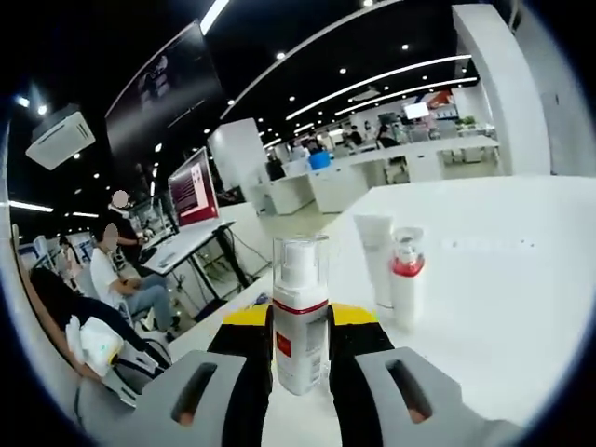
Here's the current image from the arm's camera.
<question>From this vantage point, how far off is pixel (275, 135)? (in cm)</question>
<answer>505.7</answer>
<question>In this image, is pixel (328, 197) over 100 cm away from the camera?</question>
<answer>yep</answer>
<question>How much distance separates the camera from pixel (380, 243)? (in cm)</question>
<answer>23.4</answer>
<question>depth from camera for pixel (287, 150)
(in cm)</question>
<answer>520.5</answer>
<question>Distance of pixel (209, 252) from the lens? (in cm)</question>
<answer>218.6</answer>
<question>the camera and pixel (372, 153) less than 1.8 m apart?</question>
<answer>nope</answer>
